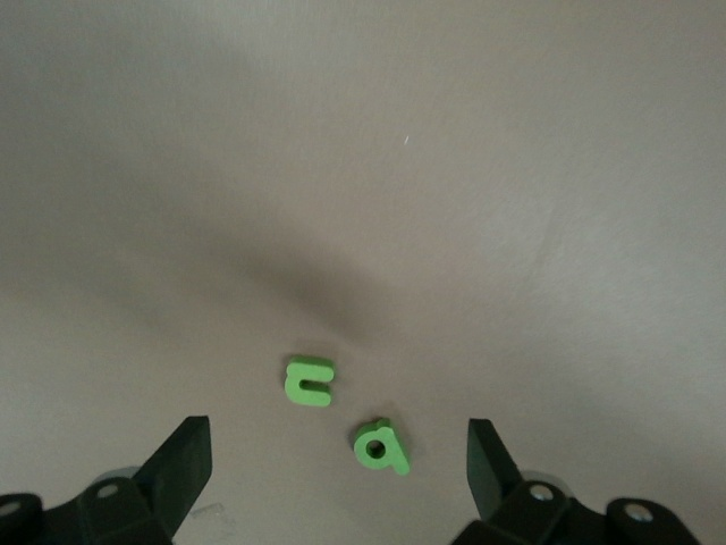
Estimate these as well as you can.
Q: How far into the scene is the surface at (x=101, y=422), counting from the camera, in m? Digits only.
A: 0.237
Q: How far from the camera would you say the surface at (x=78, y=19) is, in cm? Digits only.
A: 18.8
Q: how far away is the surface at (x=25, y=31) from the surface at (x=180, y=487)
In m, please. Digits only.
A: 0.201
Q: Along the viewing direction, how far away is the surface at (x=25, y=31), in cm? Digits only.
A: 18.9
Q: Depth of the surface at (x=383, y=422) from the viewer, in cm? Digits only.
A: 23.4
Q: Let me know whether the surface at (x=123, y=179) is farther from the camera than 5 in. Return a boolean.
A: true
